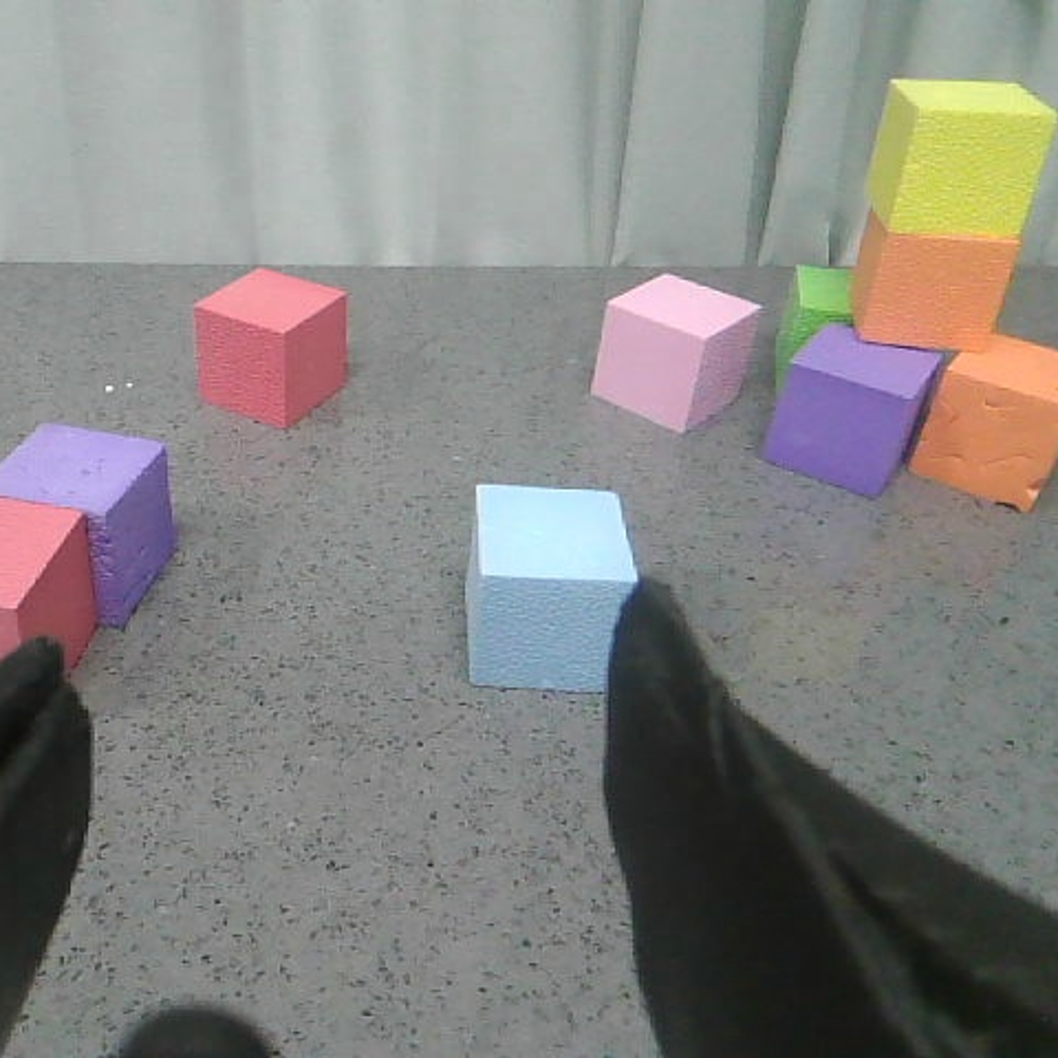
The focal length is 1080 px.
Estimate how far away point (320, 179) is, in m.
0.764
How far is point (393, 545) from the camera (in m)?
0.517
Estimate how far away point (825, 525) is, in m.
0.536
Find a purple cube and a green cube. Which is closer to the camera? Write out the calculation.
Purple cube: at (109, 474), depth ≈ 45.6 cm
Green cube: at (818, 298), depth ≈ 61.6 cm
Compare the depths: 45.6 < 61.6
Closer to the camera: purple cube
